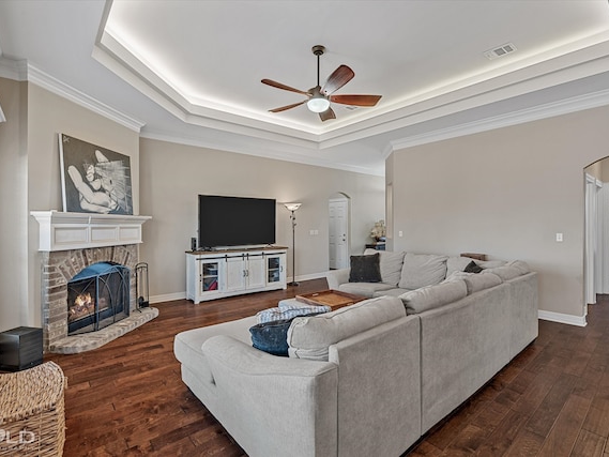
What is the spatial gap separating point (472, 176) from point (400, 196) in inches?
51.1

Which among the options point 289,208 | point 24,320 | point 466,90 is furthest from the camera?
point 289,208

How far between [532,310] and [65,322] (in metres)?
5.02

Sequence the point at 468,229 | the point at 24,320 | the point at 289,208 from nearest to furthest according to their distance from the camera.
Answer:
the point at 24,320 → the point at 468,229 → the point at 289,208

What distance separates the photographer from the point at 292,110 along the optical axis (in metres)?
5.38

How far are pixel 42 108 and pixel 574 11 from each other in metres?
5.16

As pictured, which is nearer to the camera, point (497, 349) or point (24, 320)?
point (497, 349)

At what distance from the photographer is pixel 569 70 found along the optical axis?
139 inches

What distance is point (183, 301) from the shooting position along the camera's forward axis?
553 cm

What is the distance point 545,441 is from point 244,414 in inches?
73.5

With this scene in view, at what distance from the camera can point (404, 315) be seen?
2.00 metres

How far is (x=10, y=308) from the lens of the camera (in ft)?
10.4

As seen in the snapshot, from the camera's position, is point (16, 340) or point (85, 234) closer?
point (16, 340)

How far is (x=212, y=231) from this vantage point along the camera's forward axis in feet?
19.0

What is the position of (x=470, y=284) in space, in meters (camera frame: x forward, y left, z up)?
(2.57, -1.30, -0.44)

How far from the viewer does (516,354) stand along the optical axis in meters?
3.15

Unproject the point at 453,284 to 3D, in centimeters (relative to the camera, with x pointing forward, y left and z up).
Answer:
(242, -110, -41)

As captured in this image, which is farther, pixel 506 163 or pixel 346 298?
pixel 506 163

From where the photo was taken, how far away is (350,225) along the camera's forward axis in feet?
28.1

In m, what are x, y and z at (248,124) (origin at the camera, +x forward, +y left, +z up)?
(5.47, 0.94, 1.74)

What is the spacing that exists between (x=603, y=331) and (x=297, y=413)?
4.45 metres

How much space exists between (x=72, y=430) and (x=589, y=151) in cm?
590

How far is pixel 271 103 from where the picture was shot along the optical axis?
508 centimetres
